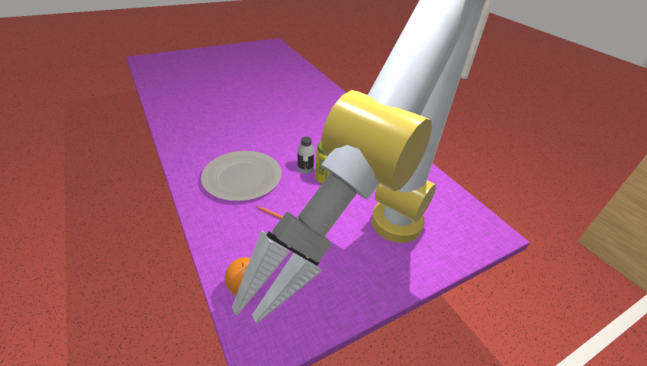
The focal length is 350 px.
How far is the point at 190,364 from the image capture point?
121.2 centimetres

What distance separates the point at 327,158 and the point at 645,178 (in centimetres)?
161.9

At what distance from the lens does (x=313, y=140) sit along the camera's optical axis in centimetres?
117.4

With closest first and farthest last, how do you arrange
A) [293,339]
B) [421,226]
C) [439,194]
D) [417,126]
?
[417,126] → [293,339] → [421,226] → [439,194]

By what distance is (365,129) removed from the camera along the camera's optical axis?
42.1 centimetres

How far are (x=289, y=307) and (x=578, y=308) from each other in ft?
4.51

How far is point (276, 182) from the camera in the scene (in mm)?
982

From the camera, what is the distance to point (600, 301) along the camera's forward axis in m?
1.49

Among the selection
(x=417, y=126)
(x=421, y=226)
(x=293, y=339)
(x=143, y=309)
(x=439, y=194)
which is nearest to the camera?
(x=417, y=126)

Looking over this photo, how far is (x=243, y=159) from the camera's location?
41.81 inches

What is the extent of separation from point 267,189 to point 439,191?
1.599 ft

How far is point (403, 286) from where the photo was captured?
30.23 inches

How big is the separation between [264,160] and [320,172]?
0.19 metres

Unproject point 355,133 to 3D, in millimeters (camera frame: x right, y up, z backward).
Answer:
(39, 59, -425)

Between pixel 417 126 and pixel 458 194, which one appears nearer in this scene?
pixel 417 126

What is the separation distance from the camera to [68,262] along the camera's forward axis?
1490mm

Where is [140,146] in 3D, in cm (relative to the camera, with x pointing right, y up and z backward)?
(-110.6, 21.8, -213.2)

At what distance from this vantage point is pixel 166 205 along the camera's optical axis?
1.77 meters

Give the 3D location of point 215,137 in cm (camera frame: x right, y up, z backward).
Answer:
(-35.3, 14.8, -115.6)

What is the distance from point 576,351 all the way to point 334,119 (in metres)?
0.53

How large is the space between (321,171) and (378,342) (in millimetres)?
733

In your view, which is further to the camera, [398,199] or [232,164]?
[232,164]

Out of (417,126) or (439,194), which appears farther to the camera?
(439,194)
